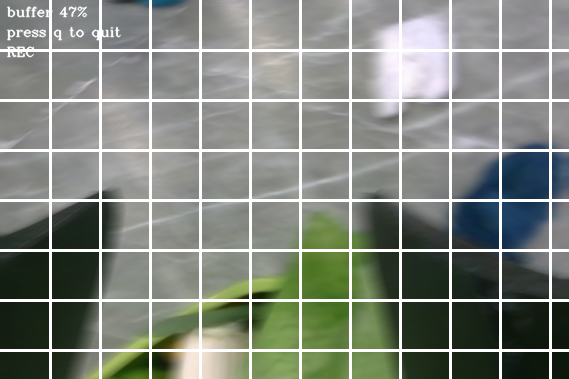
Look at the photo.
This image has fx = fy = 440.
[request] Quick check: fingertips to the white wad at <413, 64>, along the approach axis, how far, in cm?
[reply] 18.7 centimetres
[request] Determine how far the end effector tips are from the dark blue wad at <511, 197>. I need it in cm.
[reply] 25.9 centimetres
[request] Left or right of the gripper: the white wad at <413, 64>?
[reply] right
